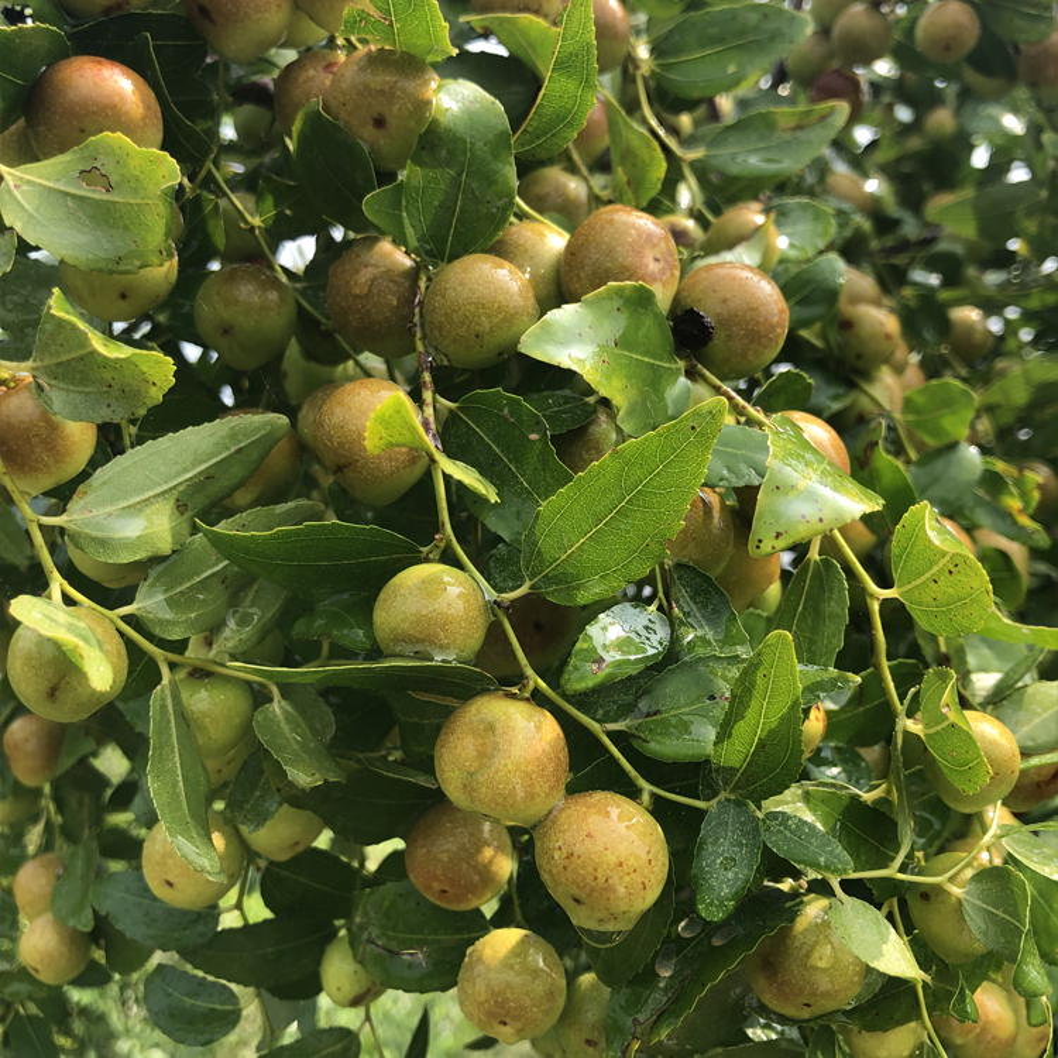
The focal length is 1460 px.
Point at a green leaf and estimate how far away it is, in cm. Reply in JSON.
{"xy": [167, 485], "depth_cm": 29.5}
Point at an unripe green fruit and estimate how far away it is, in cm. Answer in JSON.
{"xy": [502, 759], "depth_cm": 26.5}
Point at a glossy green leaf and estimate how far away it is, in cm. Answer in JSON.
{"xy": [619, 511], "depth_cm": 27.4}
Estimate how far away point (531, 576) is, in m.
0.285
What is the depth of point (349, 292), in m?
0.322
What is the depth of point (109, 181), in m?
0.295
